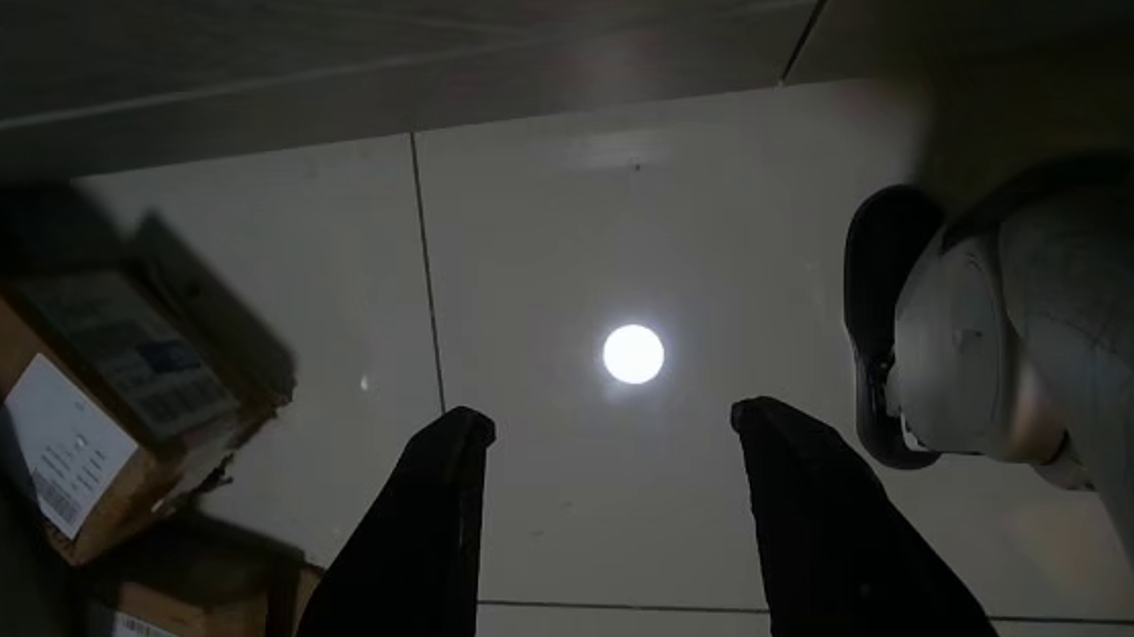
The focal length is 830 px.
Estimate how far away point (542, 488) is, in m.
0.682
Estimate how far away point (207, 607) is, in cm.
67.2
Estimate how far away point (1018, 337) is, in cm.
23.0
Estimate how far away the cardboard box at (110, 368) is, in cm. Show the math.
Actual span ≈ 16.3 cm
Edge pixels: (6, 472), (167, 312)
Span in pixels = √((167 - 6)² + (472 - 312)²) = 227 px
Distance = focal length × actual span / span in pixels = 830 × 16.3 / 227 = 59.6 cm
